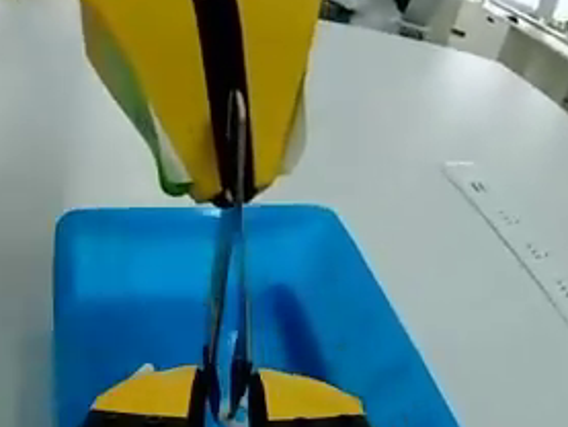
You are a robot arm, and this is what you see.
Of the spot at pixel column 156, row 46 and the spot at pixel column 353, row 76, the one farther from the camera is the spot at pixel column 353, row 76.
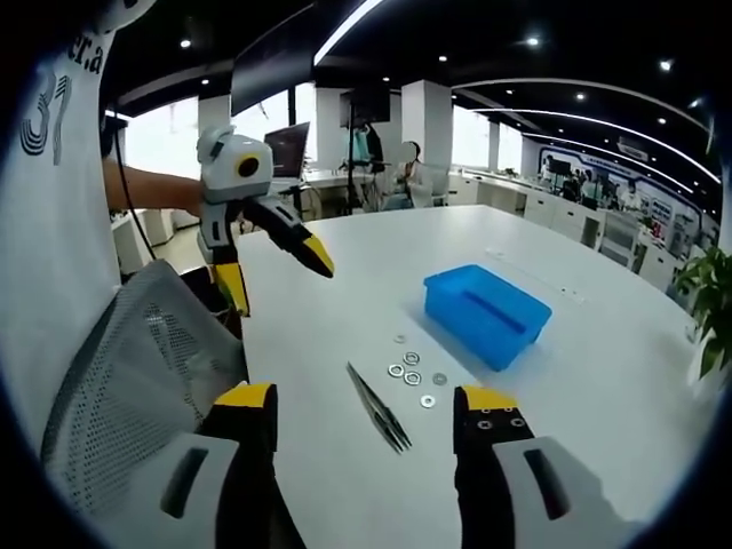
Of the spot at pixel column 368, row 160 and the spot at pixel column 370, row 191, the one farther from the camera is the spot at pixel column 370, row 191.
